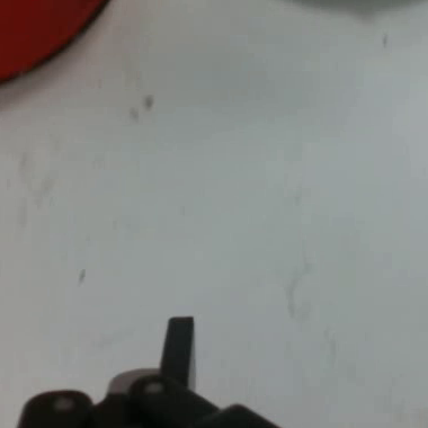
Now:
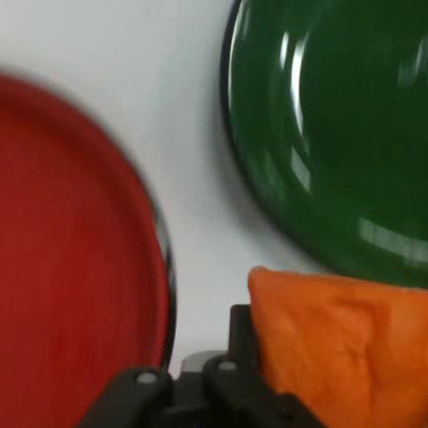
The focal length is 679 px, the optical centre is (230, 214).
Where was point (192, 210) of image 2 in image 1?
out of view
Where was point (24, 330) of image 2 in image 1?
out of view
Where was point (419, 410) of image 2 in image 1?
out of view
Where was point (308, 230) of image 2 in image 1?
out of view
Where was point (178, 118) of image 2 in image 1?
out of view
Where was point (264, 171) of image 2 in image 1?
out of view
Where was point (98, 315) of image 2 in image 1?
out of view
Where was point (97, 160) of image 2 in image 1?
out of view
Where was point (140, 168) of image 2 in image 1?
out of view
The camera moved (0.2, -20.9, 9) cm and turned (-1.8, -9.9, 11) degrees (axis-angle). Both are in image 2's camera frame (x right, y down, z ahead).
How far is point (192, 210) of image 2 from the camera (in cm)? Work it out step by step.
In image 1: out of view, so can't triangulate
Depth: about 32.5 cm
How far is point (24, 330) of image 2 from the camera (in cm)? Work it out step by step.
In image 1: out of view, so can't triangulate
Depth: about 33.1 cm
